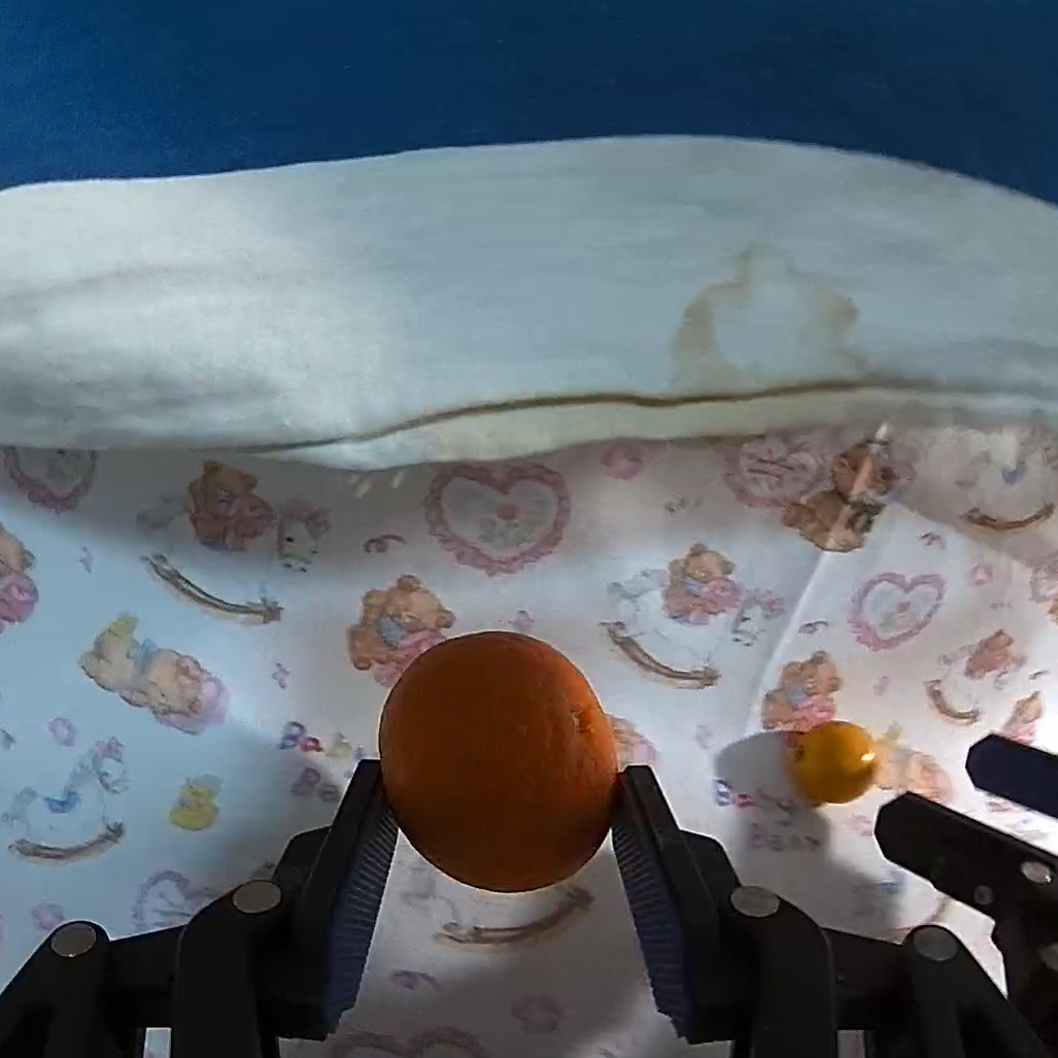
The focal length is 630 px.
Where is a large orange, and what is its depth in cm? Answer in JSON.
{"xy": [499, 744], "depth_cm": 10.0}
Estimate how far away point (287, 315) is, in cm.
6.6
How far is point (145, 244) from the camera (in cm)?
5.6
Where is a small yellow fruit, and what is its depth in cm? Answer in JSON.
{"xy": [837, 757], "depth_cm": 17.6}
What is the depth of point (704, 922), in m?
0.074
